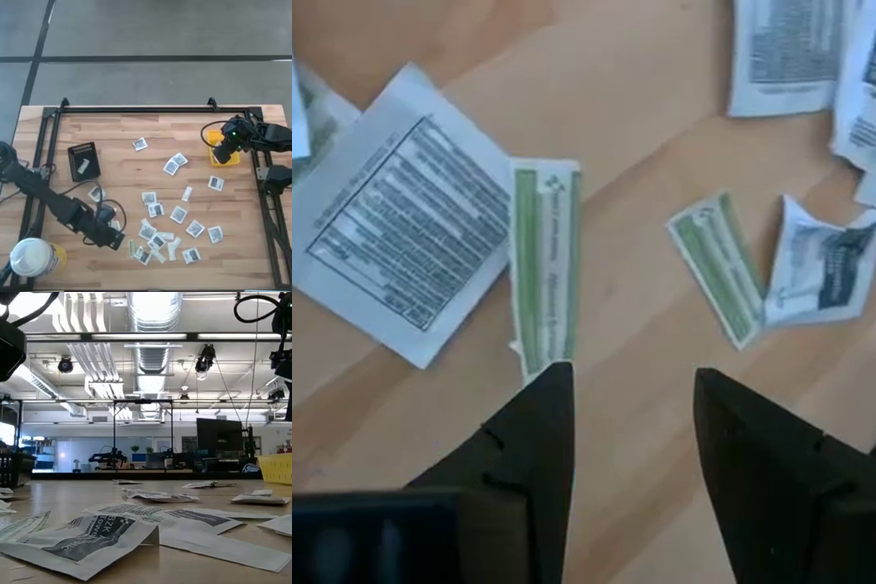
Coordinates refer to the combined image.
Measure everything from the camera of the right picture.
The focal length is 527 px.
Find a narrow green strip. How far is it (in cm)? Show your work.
Position in the image: (546, 266)
Edges: (509, 270), (577, 272)
Size in the image = sqrt((577 - 509)^2 + (272 - 270)^2) = 68 px
Physical size ≈ 2.0 cm
Depth = focal length * physical size / size in the image = 527 * 2.0 / 68 = 15.5 cm
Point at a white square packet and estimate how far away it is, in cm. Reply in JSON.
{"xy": [403, 211], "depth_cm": 12.6}
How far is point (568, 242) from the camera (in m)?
0.149
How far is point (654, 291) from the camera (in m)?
0.167
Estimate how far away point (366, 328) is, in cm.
12.9
